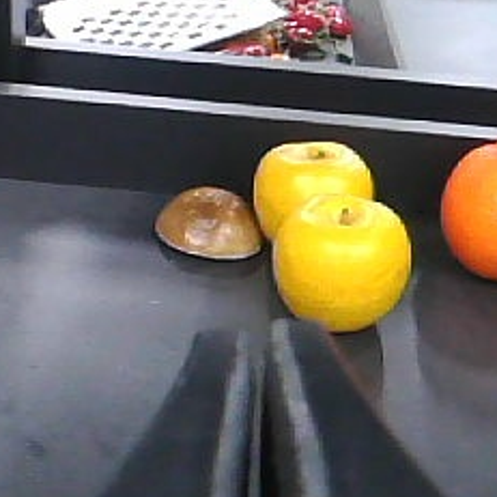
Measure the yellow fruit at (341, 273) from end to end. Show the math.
Actual span ≈ 9.0 cm
Opposite edges: (341, 194), (341, 332)
Span in pixels = 332 − 194 = 138 px
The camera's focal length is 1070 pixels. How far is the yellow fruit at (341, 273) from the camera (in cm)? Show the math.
Depth = focal length × actual span ÷ span in pixels = 1070 × 9.0 ÷ 138 = 69.8 cm
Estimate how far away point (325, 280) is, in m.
0.656
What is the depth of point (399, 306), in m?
0.711
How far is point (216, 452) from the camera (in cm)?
8.8
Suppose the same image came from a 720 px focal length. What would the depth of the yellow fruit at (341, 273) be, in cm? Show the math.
Depth = focal length × actual span ÷ span in pixels = 720 × 9.0 ÷ 138 = 47.0 cm
